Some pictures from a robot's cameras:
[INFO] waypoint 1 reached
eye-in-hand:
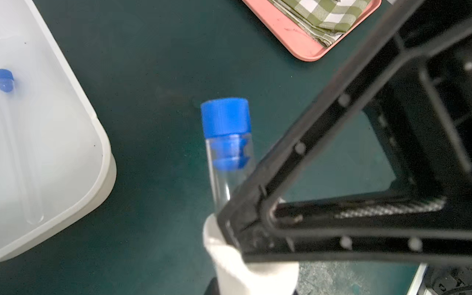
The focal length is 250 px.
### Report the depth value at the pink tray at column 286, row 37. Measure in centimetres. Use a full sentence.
The image puts the pink tray at column 286, row 37 at a depth of 36.0 centimetres.

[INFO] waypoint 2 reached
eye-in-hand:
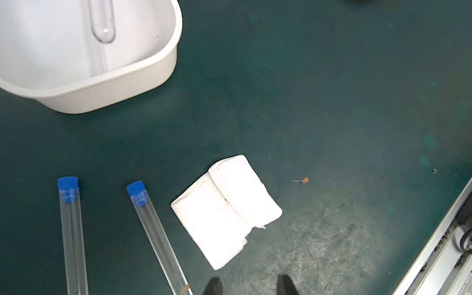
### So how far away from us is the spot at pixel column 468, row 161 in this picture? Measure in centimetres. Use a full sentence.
The depth of the spot at pixel column 468, row 161 is 31.2 centimetres.

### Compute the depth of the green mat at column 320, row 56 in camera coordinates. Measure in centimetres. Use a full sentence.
Looking through the camera, the green mat at column 320, row 56 is about 32.5 centimetres away.

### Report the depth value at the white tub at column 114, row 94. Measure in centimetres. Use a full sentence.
The white tub at column 114, row 94 is at a depth of 24.6 centimetres.

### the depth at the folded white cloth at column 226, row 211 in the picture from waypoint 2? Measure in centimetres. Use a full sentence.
Relative to the camera, the folded white cloth at column 226, row 211 in the picture from waypoint 2 sits at a depth of 25.6 centimetres.

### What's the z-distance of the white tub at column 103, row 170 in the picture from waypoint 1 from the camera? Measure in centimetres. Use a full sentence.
The estimated depth of the white tub at column 103, row 170 in the picture from waypoint 1 from the camera is 21.3 centimetres.

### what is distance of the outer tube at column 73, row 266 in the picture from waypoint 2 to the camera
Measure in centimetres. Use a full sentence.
In camera coordinates, the outer tube at column 73, row 266 in the picture from waypoint 2 has a depth of 22.6 centimetres.

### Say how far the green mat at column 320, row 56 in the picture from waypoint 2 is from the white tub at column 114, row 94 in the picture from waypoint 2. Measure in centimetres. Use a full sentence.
Going straight from the green mat at column 320, row 56 in the picture from waypoint 2 to the white tub at column 114, row 94 in the picture from waypoint 2 covers 25.0 centimetres.

